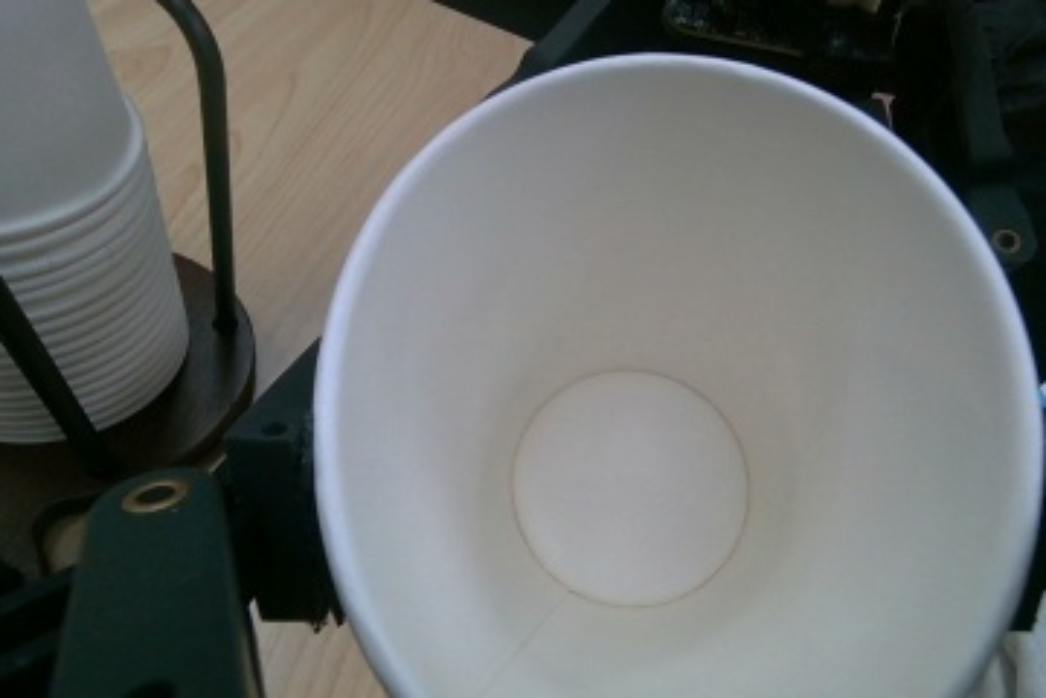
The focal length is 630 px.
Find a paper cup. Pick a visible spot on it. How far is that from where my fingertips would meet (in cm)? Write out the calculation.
Where the fingertips would meet: at (608, 360), depth ≈ 11.2 cm
Paper cup: at (634, 437), depth ≈ 11.0 cm
Ahead = object depth - fingertip depth = 11.0 - 11.2 = -0.2 cm
Right of the fingertips ≈ 0.5 cm
Down from the fingertips ≈ 1.3 cm
Distance = sqrt(ahead^2 + right^2 + down^2) = sqrt((-0.2)^2 + 0.5^2 + 1.3^2) = 1.4 cm
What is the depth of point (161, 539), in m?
0.058
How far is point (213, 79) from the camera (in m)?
0.162
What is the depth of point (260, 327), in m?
0.252
